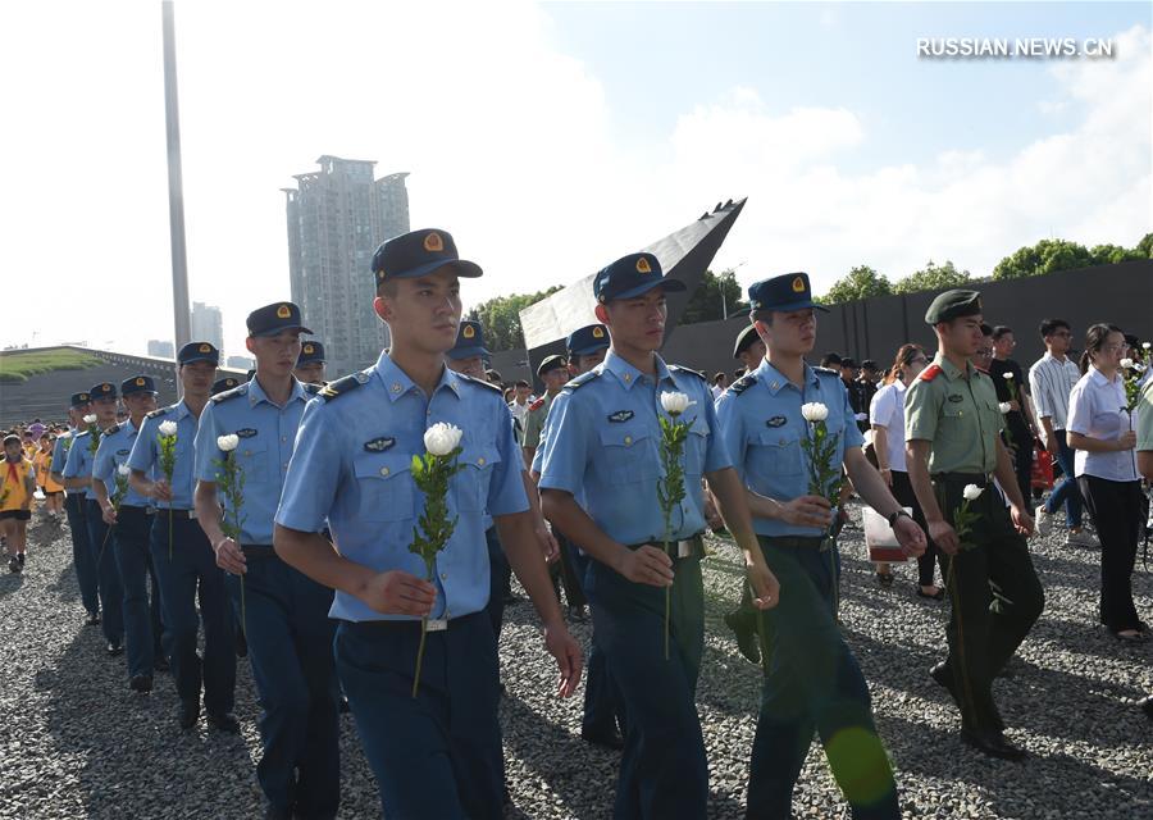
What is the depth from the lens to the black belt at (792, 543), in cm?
398.4
